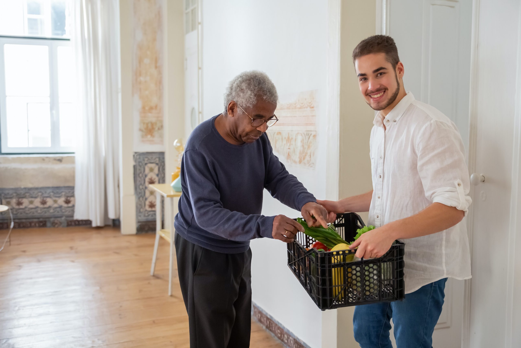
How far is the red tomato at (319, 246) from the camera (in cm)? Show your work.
Endpoints: (311, 245), (329, 249)
Real size ≈ 6.8 cm
Size in the image = √((329 − 311)² + (249 − 245)²) = 18 px
Focal length ≈ 450 px
Depth = focal length × real size / size in the image = 450 × 6.8 / 18 = 170.0 cm
